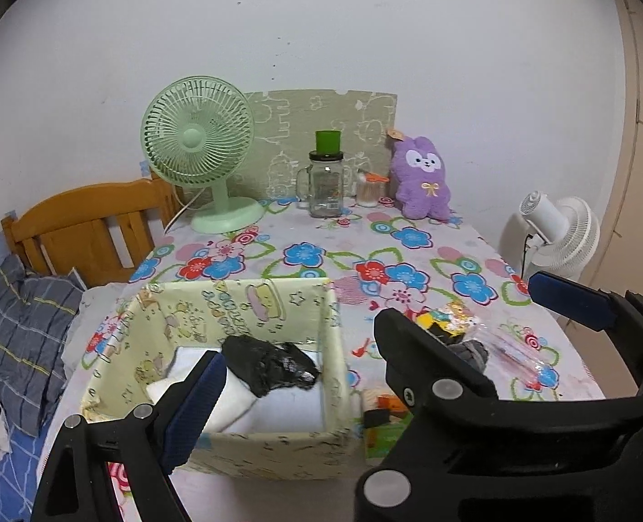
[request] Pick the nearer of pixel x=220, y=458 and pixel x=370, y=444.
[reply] pixel x=220, y=458
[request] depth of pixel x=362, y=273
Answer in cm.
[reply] 43.1 cm
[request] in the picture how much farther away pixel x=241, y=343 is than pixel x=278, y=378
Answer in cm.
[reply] 3.6 cm
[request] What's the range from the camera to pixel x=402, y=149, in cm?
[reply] 62.3 cm
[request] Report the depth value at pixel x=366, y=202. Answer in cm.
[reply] 67.1 cm
